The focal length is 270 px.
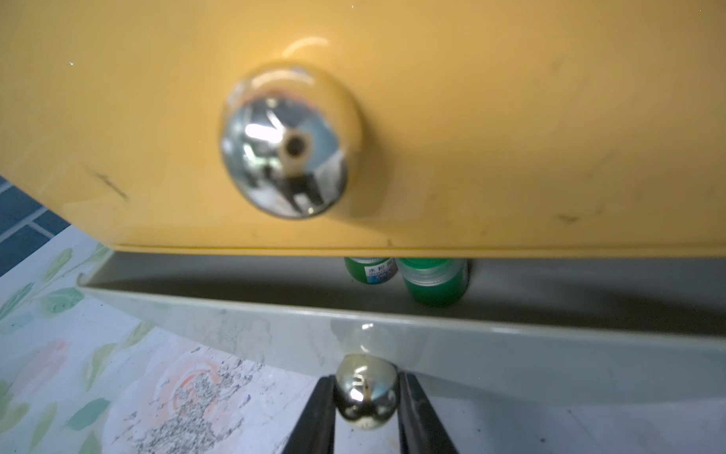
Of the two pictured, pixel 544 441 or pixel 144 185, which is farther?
pixel 544 441

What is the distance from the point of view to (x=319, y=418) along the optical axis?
70 millimetres

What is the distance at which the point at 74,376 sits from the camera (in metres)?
0.190

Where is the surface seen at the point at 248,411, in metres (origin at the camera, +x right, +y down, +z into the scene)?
(-0.066, 0.099, 0.150)

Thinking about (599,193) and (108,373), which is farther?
(108,373)

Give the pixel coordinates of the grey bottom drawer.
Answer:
(511, 354)

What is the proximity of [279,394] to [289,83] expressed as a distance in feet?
0.533

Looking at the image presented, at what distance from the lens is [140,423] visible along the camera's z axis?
159mm

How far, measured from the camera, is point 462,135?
0.045 meters

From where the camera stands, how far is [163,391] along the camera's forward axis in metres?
0.168

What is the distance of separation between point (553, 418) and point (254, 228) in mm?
150

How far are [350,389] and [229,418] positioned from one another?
11.4 cm

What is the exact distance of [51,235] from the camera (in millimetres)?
367

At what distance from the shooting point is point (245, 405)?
15.2 centimetres

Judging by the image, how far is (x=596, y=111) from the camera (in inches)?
1.58

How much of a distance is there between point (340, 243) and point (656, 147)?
0.061 metres

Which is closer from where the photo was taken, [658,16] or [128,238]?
[658,16]

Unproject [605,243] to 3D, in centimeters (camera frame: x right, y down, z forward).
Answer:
(5.1, 0.3, 5.6)
